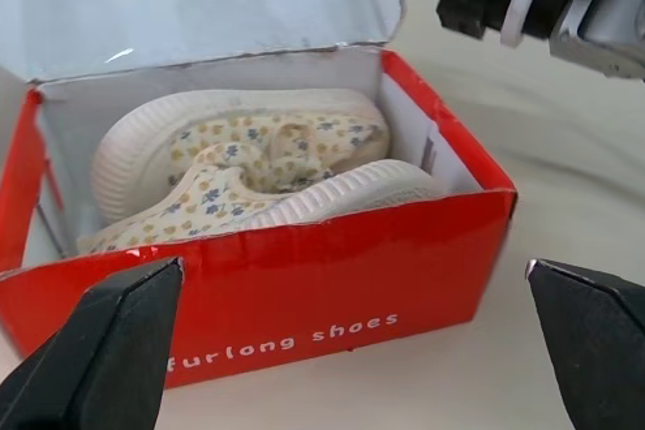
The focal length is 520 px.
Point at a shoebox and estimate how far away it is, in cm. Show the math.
Position in the image: (321, 295)
Edge pixels: (7, 162), (494, 162)
Size in the image = 494 - 7 = 487 px
True size ≈ 19.8 cm
Distance = focal length × true size / size in the image = 520 × 19.8 / 487 = 21.1 cm
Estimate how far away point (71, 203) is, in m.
0.256
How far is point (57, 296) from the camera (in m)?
0.166
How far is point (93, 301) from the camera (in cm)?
7.7
